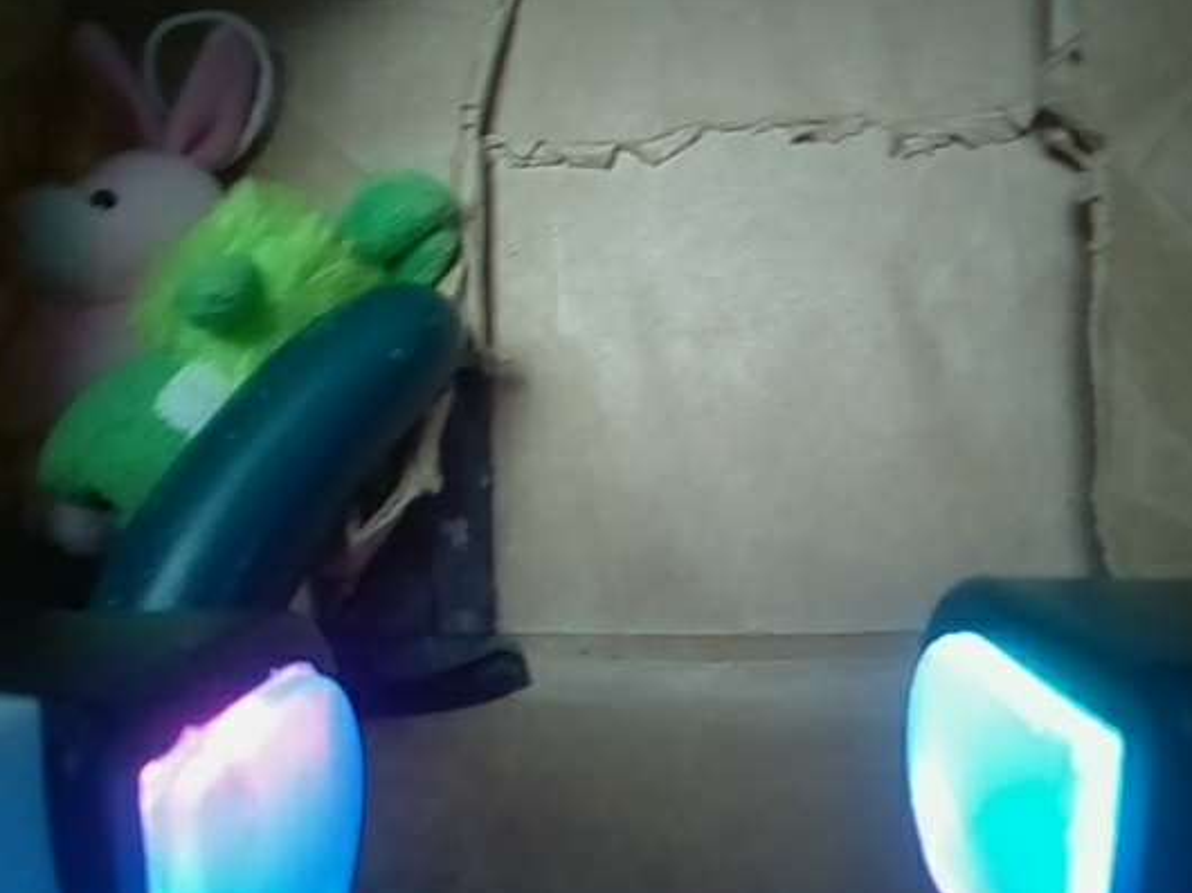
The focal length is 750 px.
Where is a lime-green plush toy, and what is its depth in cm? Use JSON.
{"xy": [266, 262], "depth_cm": 11.7}
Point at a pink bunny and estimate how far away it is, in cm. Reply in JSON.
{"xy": [93, 237], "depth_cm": 12.9}
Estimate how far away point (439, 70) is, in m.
0.152
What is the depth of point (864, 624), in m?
0.125
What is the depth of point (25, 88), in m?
0.143
